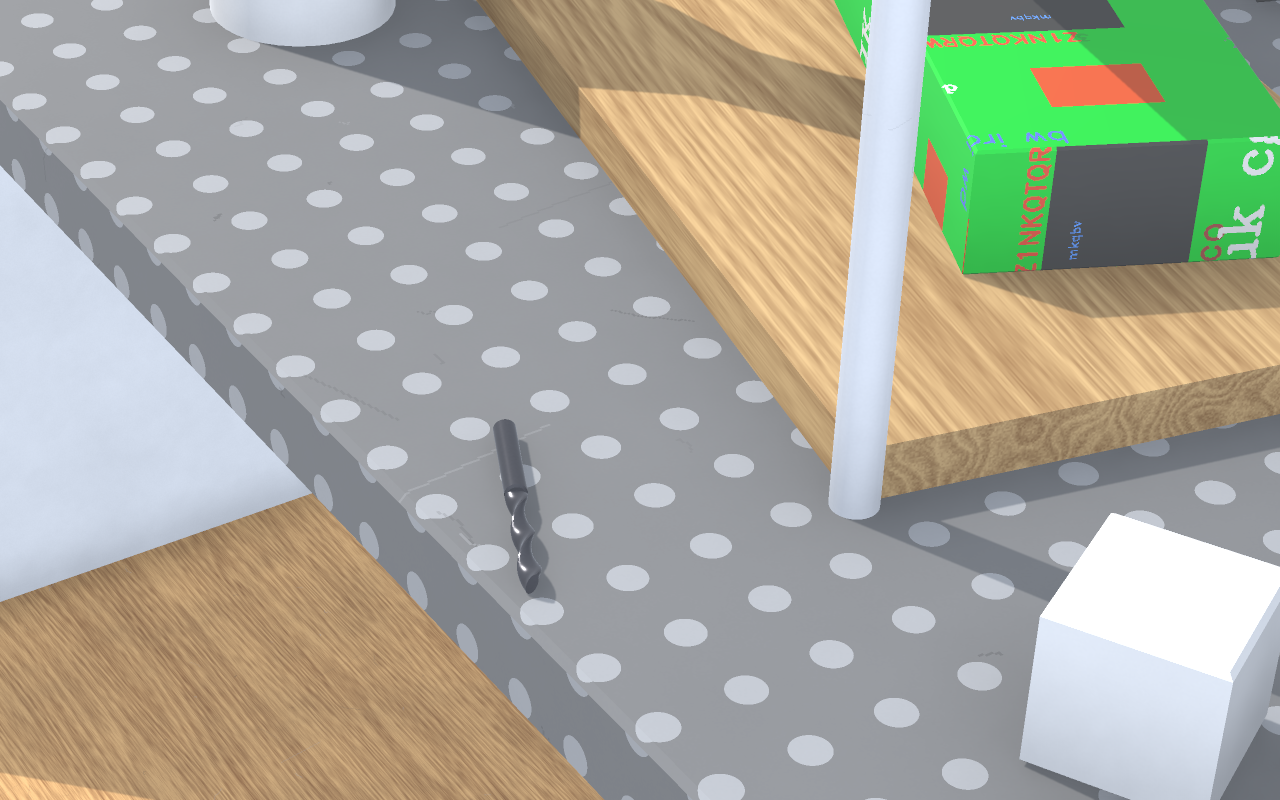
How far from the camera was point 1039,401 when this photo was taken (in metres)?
0.714

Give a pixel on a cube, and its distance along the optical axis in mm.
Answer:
(1153, 665), 593 mm

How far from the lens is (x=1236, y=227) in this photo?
0.768 meters

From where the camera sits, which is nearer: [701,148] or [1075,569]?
[1075,569]

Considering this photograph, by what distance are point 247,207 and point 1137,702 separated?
12.87 inches

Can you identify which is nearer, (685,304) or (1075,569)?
(1075,569)

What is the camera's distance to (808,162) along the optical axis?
81.2 cm

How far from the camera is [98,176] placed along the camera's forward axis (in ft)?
2.703

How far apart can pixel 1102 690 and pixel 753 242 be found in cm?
21.2

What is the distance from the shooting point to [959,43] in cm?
79.3

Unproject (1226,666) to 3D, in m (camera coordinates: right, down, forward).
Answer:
(0.122, 0.055, 0.588)

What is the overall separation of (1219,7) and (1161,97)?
0.184 m

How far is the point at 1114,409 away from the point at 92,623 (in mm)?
1116

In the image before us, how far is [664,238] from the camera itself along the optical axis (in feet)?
2.618

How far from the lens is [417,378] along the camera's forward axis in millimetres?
743

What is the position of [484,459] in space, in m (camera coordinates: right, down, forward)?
(-0.039, 0.015, 0.713)

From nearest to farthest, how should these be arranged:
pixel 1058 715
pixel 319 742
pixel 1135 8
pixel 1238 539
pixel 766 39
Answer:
pixel 1058 715 < pixel 1238 539 < pixel 1135 8 < pixel 766 39 < pixel 319 742

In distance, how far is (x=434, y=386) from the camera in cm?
74.0
